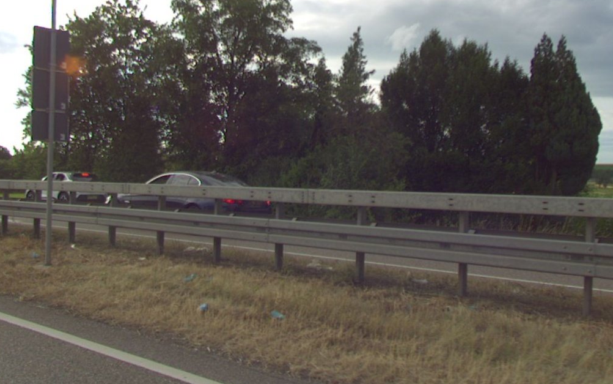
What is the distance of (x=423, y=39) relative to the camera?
28568 mm

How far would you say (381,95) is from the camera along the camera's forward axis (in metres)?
28.5

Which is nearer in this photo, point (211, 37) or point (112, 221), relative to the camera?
point (112, 221)

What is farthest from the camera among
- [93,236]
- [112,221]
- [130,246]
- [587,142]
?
[587,142]

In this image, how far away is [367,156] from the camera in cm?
2228

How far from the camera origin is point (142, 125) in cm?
3058

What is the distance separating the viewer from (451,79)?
2649 centimetres

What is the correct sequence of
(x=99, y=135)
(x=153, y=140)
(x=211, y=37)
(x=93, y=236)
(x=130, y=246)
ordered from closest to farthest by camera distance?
1. (x=130, y=246)
2. (x=93, y=236)
3. (x=211, y=37)
4. (x=153, y=140)
5. (x=99, y=135)

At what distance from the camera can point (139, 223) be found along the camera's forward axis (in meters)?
9.79

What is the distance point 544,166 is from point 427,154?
477 cm

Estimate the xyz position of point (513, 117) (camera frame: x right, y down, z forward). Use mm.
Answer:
(8615, -3040, 25752)

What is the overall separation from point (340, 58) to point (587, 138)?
1320 centimetres

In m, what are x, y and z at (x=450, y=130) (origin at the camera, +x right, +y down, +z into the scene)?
(5.99, -2.51, 25.68)

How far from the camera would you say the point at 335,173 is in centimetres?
2238

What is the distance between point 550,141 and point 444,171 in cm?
440

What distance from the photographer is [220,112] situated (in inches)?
1037

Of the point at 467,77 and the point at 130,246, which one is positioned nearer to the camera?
the point at 130,246

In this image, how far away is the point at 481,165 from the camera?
25.5 m

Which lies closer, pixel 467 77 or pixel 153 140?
pixel 467 77

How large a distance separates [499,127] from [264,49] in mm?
10164

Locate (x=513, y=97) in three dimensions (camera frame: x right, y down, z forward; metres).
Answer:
(8.58, -3.84, 25.58)

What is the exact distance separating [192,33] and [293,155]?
6741 mm

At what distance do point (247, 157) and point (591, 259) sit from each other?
20.8 meters
